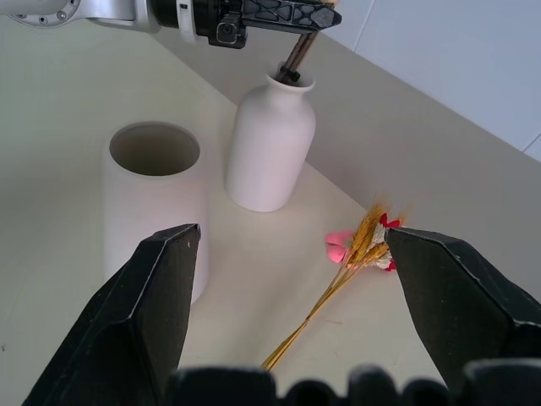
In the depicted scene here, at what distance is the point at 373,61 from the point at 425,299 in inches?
28.30

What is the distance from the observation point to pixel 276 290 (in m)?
0.30

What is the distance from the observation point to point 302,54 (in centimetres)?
27.1

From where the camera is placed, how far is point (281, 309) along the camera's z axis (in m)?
0.28

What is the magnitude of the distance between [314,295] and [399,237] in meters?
0.22

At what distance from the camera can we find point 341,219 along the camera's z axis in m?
0.38

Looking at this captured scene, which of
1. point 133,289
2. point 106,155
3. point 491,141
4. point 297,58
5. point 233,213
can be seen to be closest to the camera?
point 133,289

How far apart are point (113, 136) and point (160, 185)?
44 mm

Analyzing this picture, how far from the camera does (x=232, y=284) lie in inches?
11.43

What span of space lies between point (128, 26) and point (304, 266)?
0.25m

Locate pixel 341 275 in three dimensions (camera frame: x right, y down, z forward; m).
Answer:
(0.073, 0.071, 0.323)

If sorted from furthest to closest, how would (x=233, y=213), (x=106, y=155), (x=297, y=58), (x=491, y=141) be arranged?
1. (x=491, y=141)
2. (x=233, y=213)
3. (x=297, y=58)
4. (x=106, y=155)

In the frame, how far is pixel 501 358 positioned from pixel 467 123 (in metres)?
0.68

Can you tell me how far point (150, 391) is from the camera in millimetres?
65

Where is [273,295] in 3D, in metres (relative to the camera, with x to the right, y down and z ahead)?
(0.006, 0.082, 0.292)

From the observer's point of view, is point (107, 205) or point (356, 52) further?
point (356, 52)

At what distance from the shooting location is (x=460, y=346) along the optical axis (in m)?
0.07

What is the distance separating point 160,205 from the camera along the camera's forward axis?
0.18 m

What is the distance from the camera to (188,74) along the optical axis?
518mm

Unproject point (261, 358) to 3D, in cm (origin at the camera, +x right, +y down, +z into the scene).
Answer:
(-0.3, 11.9, 25.3)

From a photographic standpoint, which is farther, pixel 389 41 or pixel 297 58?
pixel 389 41

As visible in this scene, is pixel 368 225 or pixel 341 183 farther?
pixel 341 183

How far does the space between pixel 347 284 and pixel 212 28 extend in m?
0.25
